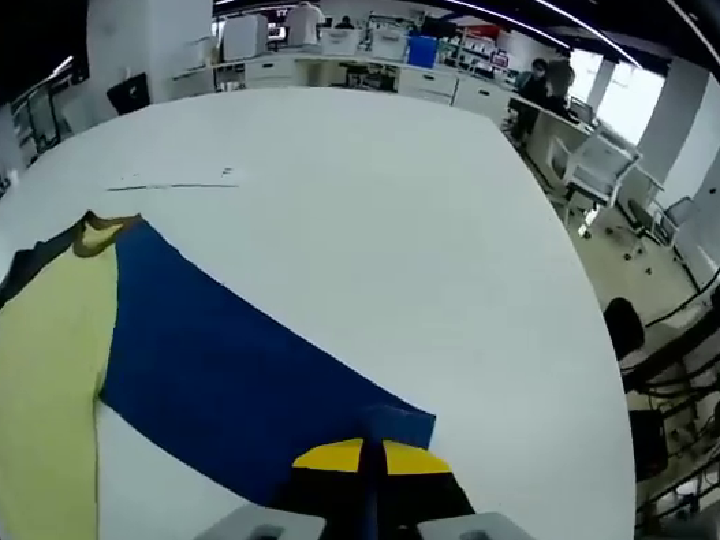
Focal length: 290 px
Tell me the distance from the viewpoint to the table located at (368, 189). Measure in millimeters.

338 mm.

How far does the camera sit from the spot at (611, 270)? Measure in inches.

63.1 in.

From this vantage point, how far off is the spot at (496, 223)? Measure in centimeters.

32.2 cm.

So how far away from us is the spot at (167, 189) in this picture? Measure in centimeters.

32.7 cm.

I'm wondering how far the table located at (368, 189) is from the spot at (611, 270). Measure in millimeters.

2304 mm.

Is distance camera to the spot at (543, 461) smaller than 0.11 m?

No.

